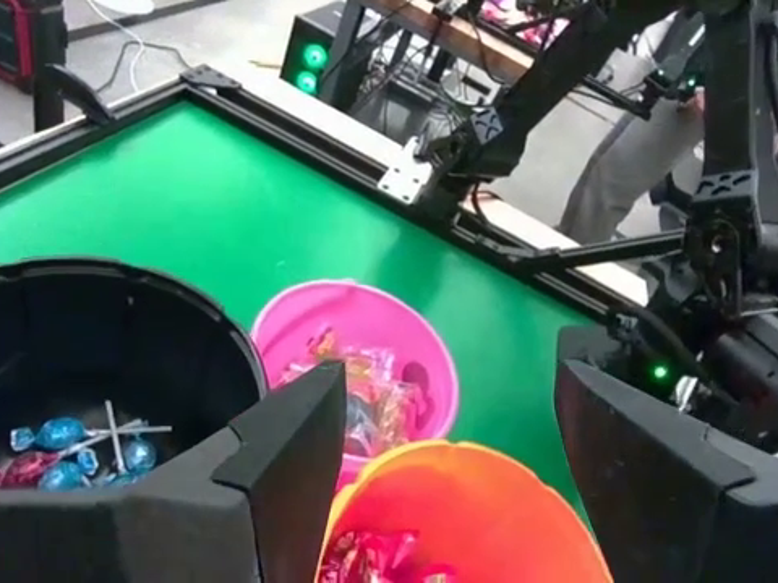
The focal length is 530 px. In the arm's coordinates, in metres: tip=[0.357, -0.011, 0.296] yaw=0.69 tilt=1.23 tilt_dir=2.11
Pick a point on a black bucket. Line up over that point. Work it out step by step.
Black bucket: at (47, 337)
Spot straight below the gripper: below the image
Offset right in the image: about -0.160 m
Offset up in the image: about 0.150 m
Image right, in the arm's axes = (cos(yaw), sin(yaw)) = (cos(0.69), sin(0.69)) = (0.771, 0.637)
Image up, in the arm's axes = (-sin(yaw), cos(yaw)) = (-0.637, 0.771)
Move = offset right * image right + offset up * image up = -0.160 * (0.771, 0.637) + 0.150 * (-0.637, 0.771) = (-0.219, 0.014) m
Goal = tip + move = (0.357, -0.011) + (-0.219, 0.014) = (0.138, 0.003) m
Distance to move = sqrt((-0.219)^2 + 0.014^2) = 0.219 m
Already lined up (within 0.02 m)? 0.219 >= 0.02, so no
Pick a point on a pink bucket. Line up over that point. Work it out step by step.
Pink bucket: at (368, 316)
Spot straight below the gripper: below the image
Offset right in the image: about 0.034 m
Offset up in the image: about 0.231 m
Image right, in the arm's axes = (cos(yaw), sin(yaw)) = (cos(0.69), sin(0.69)) = (0.771, 0.637)
Image up, in the arm's axes = (-sin(yaw), cos(yaw)) = (-0.637, 0.771)
Move = offset right * image right + offset up * image up = 0.034 * (0.771, 0.637) + 0.231 * (-0.637, 0.771) = (-0.121, 0.200) m
Goal = tip + move = (0.357, -0.011) + (-0.121, 0.200) = (0.236, 0.189) m
Distance to move = sqrt((-0.121)^2 + 0.200^2) = 0.234 m
Already lined up (within 0.02 m)? 0.234 >= 0.02, so no
